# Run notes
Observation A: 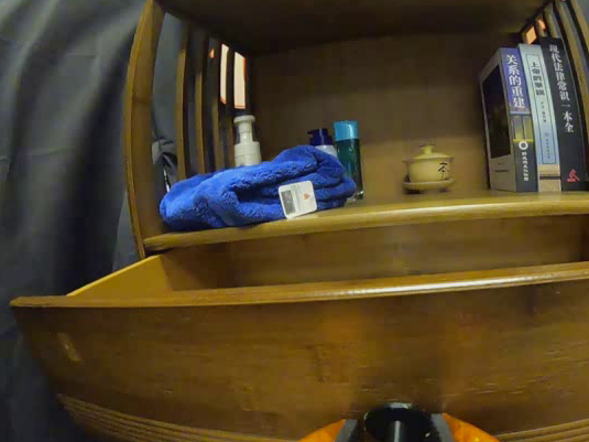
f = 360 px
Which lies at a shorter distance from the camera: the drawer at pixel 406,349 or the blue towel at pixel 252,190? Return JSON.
{"answer": "drawer"}
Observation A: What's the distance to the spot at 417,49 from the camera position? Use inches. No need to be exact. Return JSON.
{"answer_in": 25}
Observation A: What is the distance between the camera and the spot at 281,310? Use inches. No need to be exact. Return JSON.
{"answer_in": 5}
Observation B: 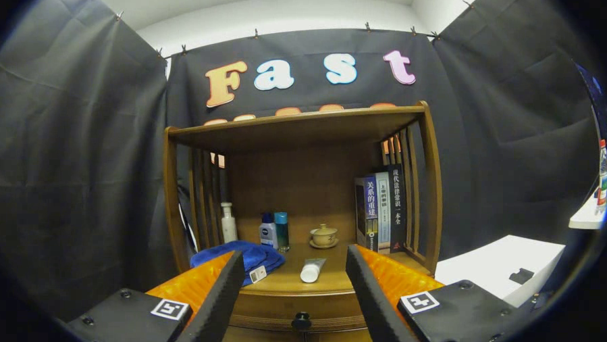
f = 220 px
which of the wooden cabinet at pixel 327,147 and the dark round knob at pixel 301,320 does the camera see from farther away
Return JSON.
{"answer": "wooden cabinet"}
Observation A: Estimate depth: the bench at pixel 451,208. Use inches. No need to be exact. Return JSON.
{"answer_in": 11}
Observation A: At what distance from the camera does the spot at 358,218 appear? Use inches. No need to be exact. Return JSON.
{"answer_in": 13}
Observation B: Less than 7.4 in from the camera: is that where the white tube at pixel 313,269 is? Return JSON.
{"answer": false}
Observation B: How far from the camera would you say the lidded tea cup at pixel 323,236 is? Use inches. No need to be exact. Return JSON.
{"answer_in": 26}
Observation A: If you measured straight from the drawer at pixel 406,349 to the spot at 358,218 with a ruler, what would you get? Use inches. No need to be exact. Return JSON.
{"answer_in": 8}
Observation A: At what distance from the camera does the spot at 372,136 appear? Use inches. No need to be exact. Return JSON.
{"answer_in": 26}
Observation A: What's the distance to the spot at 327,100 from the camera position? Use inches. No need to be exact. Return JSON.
{"answer_in": 27}
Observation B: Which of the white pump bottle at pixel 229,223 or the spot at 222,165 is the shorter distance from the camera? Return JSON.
{"answer": "white pump bottle at pixel 229,223"}
